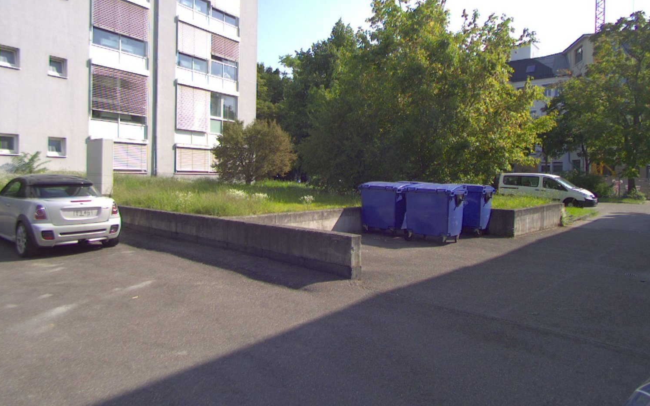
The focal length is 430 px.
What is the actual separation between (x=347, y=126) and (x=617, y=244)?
8712 millimetres

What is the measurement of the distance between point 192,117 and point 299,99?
1254cm

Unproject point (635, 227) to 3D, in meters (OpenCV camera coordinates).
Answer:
(10.54, 0.77, 15.28)

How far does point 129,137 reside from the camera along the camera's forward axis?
18.9 m

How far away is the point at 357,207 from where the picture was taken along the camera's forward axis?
37.0 ft

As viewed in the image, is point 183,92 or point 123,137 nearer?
point 123,137

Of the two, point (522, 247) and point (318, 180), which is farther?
point (318, 180)

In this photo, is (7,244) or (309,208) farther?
(309,208)

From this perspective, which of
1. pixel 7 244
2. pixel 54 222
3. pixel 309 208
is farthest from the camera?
pixel 309 208

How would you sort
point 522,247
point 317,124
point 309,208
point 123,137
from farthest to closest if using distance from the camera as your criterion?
point 123,137 → point 317,124 → point 309,208 → point 522,247

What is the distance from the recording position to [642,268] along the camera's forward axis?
8.16 m

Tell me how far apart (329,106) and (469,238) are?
29.9ft

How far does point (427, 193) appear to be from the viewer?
1014 cm

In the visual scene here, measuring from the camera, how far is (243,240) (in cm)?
741

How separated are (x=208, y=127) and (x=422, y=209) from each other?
15752mm

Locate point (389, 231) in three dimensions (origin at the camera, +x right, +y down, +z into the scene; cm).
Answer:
(169, 71, 1153)

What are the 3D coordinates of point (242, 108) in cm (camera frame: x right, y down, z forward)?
(-488, -534, 2493)

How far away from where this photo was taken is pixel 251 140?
64.3 feet

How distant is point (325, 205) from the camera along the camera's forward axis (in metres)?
11.5

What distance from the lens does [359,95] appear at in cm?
1650

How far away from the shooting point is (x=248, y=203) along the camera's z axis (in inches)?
354

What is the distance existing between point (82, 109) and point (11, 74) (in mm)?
2725

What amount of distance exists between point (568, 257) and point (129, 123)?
1766 cm
